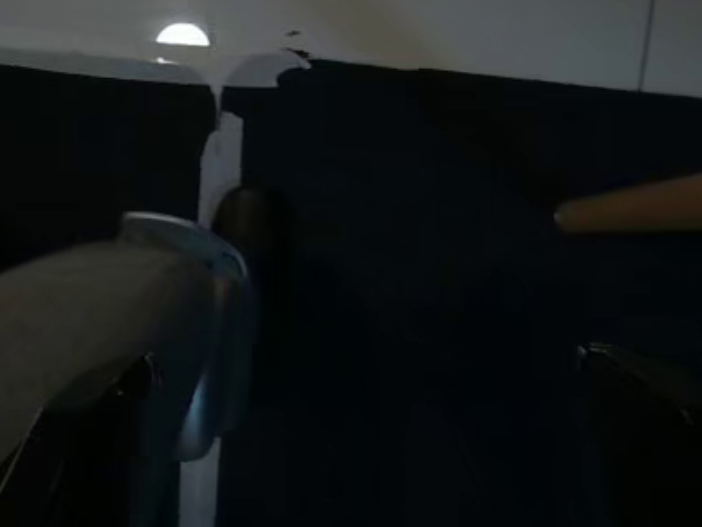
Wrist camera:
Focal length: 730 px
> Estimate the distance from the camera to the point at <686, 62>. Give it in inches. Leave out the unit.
25.3
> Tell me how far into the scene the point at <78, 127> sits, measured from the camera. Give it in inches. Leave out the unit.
24.0
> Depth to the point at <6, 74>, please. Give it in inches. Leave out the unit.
23.6
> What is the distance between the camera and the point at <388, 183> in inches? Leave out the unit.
24.8
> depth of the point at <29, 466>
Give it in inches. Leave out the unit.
3.0
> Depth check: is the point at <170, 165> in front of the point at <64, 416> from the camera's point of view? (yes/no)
No.
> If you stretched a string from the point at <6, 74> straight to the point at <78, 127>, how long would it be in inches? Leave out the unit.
3.0
